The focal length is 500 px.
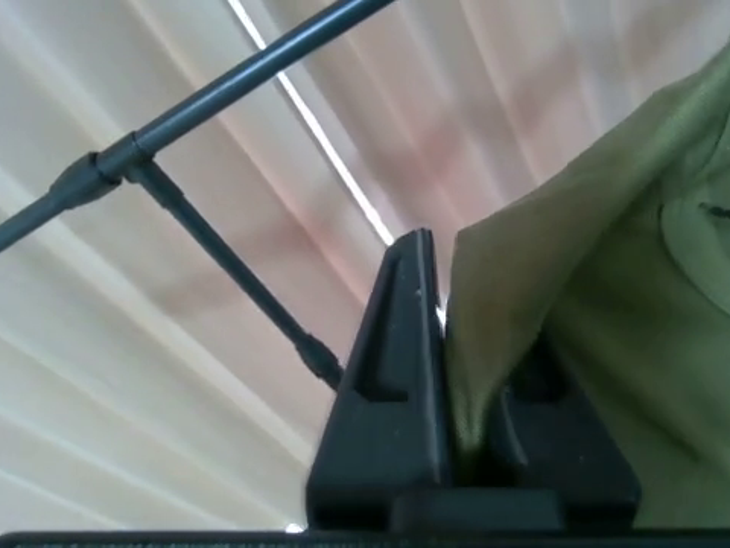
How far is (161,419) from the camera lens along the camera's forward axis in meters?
0.99

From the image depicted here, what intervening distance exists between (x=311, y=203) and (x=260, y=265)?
140mm

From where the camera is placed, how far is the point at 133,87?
0.64m

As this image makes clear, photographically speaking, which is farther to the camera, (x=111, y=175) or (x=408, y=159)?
(x=408, y=159)

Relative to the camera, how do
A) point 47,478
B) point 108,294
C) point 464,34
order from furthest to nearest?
point 47,478 → point 108,294 → point 464,34

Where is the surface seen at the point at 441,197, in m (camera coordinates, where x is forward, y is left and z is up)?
(0.754, -0.119, 0.119)

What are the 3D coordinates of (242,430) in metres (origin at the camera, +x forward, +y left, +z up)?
(1.032, 0.248, -0.318)

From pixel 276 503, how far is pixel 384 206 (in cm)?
83.0

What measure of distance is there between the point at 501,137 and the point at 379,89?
19.2 cm

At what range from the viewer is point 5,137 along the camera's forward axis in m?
0.66

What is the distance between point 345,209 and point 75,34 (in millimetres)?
389

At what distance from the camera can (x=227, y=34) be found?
60.3 centimetres

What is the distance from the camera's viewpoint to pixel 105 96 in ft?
2.10

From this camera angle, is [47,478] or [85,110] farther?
[47,478]

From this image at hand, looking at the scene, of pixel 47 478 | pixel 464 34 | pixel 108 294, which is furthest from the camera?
pixel 47 478

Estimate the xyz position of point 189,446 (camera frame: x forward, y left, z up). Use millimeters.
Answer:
(1045, 359, -355)

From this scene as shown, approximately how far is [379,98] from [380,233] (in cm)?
21.0

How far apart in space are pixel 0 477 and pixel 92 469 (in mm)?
173

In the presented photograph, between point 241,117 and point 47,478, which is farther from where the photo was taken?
point 47,478

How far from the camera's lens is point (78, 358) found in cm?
88.2

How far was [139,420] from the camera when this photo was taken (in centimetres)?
98.5

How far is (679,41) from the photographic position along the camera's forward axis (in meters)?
0.66

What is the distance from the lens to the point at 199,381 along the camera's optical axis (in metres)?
0.94
